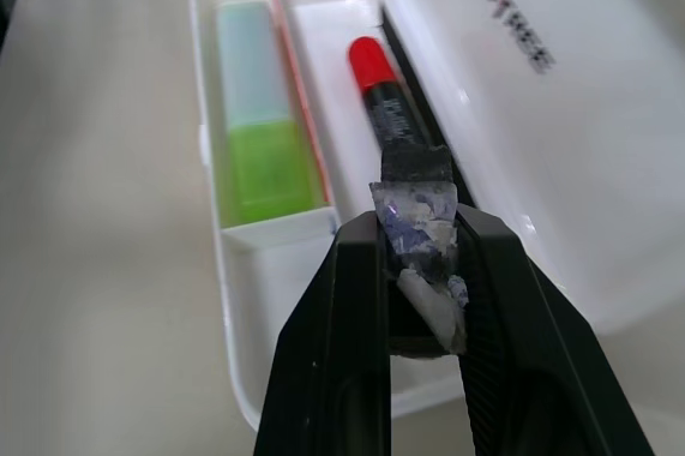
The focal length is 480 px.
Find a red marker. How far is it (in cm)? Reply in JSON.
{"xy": [396, 125], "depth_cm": 16.0}
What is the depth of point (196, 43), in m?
0.180
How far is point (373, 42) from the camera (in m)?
0.184
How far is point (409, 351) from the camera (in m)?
0.083
